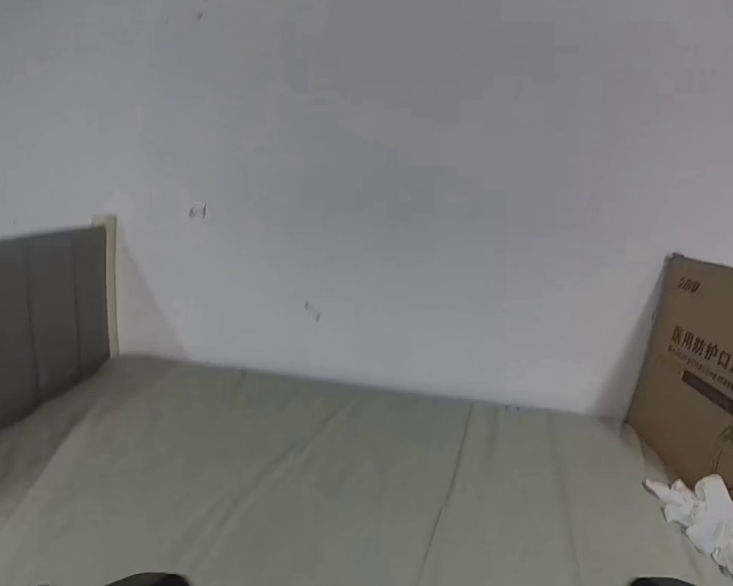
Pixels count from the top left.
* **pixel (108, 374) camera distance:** 959 mm
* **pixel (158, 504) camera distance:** 518 mm
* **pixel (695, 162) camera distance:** 920 mm
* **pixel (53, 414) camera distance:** 723 mm
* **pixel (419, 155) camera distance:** 1005 mm
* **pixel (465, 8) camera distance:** 928 mm
